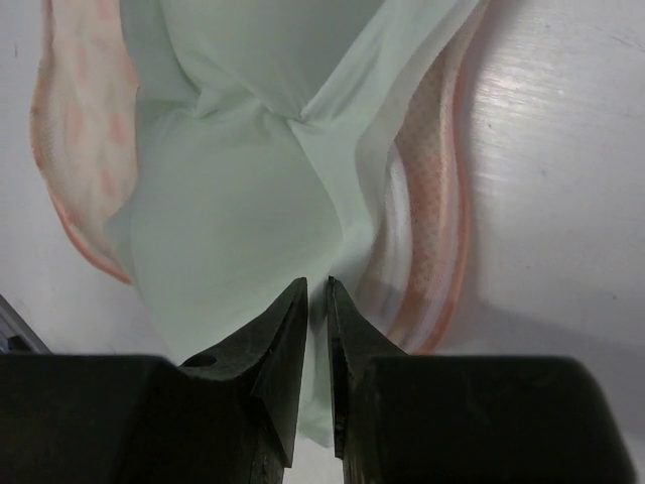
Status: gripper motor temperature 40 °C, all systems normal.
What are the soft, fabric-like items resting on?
They are resting on a smooth, whitish surface.

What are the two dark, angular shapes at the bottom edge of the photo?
The gripper's jaws

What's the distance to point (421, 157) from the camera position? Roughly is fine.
Around 143 mm.

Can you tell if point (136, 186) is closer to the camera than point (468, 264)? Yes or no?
No.

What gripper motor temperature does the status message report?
The gripper motor temperature is reported as 40 °C.

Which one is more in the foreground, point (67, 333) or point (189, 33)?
Point (189, 33).

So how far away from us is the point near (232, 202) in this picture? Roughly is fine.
Around 186 mm.

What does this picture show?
A robot gripper's dark jaws are close to a pale green piece of soft material, with peach-coloured, mesh-like fabric beside it on a whitish surface.

